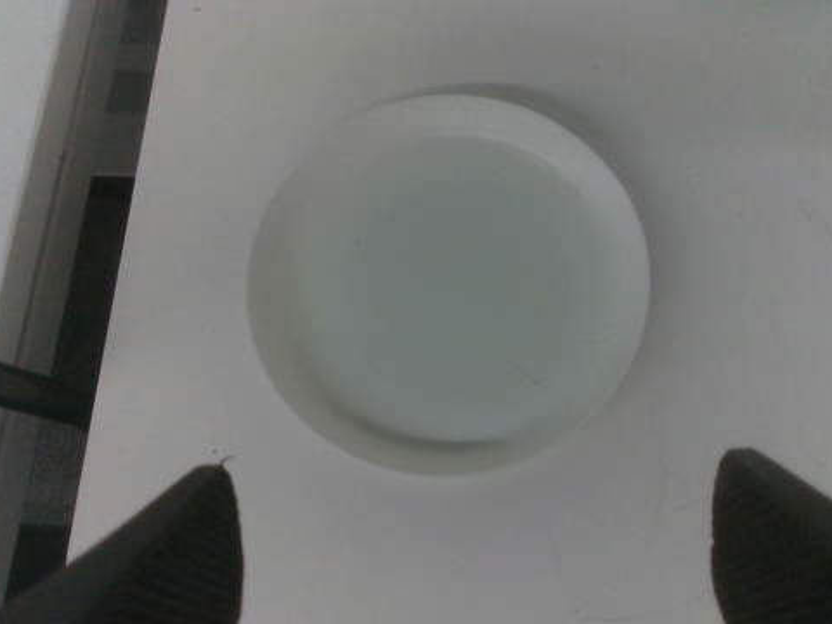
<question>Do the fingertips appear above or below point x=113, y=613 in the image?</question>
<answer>Above.</answer>
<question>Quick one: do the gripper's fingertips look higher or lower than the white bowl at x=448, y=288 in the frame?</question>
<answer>Lower.</answer>
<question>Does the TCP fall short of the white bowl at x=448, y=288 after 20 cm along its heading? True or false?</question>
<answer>True.</answer>
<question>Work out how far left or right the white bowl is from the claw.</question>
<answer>Left: 0.5 cm.</answer>
